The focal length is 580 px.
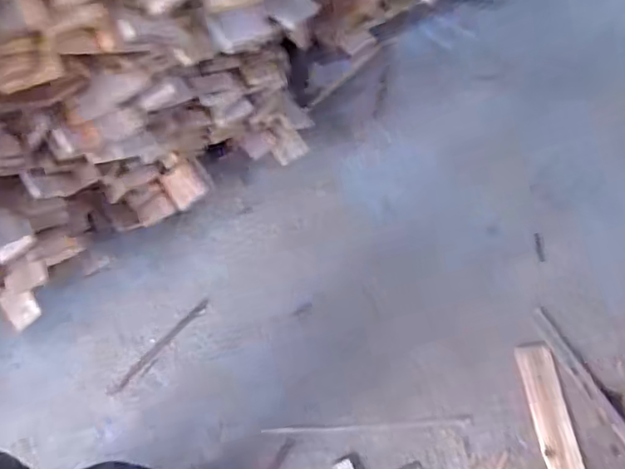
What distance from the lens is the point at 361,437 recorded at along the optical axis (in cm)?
133.8

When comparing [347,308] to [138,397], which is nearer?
[138,397]

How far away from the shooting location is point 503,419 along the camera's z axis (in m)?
1.37

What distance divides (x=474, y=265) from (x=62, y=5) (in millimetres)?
1149

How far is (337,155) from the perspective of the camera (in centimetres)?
160.2

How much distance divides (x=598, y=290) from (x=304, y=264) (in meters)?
0.71

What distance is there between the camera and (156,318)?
54.17 inches

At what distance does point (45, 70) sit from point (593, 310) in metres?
1.29

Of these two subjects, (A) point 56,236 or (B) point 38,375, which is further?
(B) point 38,375

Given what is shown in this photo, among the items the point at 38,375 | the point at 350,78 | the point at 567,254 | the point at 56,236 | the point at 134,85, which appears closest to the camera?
the point at 134,85

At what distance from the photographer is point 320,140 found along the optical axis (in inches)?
63.13

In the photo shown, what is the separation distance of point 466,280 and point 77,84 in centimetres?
103.9

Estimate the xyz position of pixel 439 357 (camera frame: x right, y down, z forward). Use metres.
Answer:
(0.304, 0.297, 1.416)

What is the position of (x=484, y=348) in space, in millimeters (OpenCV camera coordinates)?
(411, 274, 1416)

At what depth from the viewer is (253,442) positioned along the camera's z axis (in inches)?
51.76

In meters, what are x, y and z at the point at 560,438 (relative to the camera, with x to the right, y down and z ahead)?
(0.567, 0.467, 1.357)

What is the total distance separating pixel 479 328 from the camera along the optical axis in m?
1.43

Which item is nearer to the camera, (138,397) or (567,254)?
(138,397)

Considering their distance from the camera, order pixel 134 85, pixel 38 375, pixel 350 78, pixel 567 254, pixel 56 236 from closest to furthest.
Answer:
pixel 134 85 < pixel 56 236 < pixel 38 375 < pixel 567 254 < pixel 350 78

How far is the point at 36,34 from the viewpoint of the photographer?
0.64 metres

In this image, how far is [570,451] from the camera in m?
1.35

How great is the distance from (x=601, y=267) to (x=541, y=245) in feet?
0.46

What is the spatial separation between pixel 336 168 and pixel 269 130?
0.32 m
